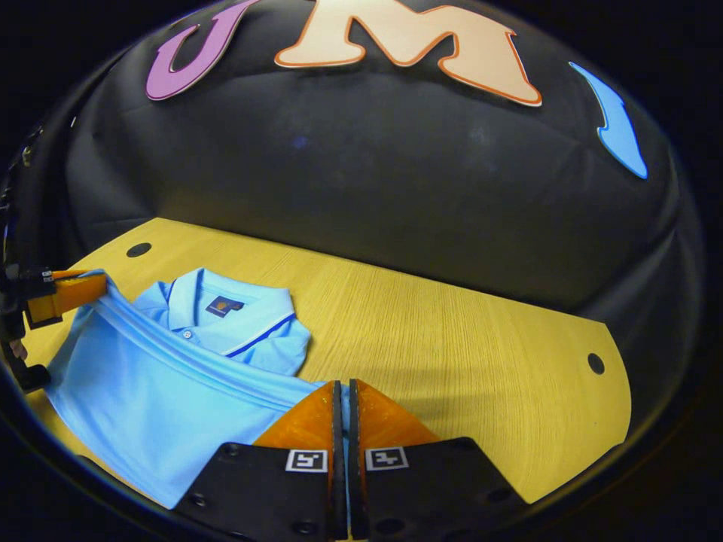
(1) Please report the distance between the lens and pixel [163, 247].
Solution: 33 centimetres
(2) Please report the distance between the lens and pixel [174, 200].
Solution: 36 centimetres
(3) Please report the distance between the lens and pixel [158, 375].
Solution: 15 centimetres
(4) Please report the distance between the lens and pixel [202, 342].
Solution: 20 centimetres
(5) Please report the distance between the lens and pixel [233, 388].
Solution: 16 centimetres
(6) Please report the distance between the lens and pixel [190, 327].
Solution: 21 centimetres
